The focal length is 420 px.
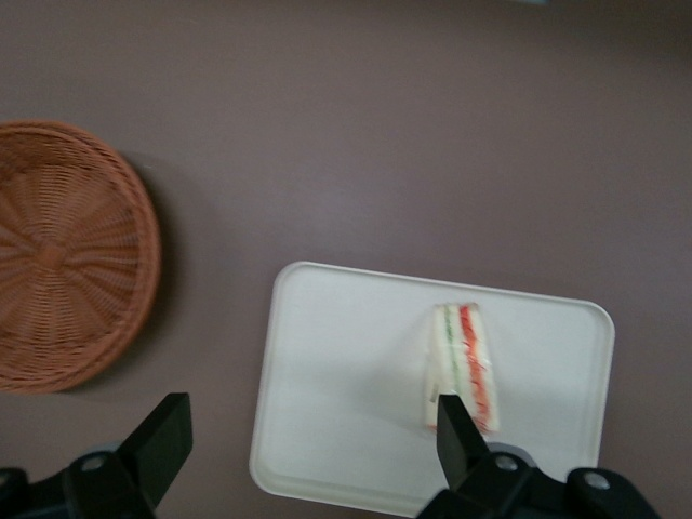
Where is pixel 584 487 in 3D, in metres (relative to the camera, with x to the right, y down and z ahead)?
(0.053, 0.050, 0.093)

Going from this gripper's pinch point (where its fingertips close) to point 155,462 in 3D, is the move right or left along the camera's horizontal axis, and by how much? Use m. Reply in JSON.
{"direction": "left", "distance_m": 0.044}

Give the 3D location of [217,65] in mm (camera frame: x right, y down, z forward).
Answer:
(-156, -237, 496)

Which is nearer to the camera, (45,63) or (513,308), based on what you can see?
(513,308)

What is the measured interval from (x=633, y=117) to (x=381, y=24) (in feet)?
1.007

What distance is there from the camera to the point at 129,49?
0.501 meters

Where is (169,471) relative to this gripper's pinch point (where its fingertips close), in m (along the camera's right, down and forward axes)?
(-0.044, 0.012, -0.033)

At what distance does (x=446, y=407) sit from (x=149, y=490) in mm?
91

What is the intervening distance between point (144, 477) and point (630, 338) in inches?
20.05

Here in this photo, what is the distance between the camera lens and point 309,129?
489mm

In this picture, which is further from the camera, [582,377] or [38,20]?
[38,20]

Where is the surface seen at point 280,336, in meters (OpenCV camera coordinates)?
(-0.078, 0.082, 0.481)

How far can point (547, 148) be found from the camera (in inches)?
18.72

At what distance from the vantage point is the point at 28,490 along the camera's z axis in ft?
0.332

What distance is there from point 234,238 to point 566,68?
1.408 feet

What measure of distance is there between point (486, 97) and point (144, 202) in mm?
395

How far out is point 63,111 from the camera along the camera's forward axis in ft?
1.646

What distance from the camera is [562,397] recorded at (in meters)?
0.461

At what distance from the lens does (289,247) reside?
1.593ft

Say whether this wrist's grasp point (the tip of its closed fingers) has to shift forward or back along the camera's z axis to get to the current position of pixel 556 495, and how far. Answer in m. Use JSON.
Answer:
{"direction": "back", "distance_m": 0.065}

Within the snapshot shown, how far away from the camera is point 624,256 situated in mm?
467

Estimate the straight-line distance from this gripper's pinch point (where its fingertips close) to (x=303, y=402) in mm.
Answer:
334

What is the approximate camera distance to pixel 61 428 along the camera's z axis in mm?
490

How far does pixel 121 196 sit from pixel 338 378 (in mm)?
325

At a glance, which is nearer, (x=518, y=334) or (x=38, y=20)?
(x=518, y=334)
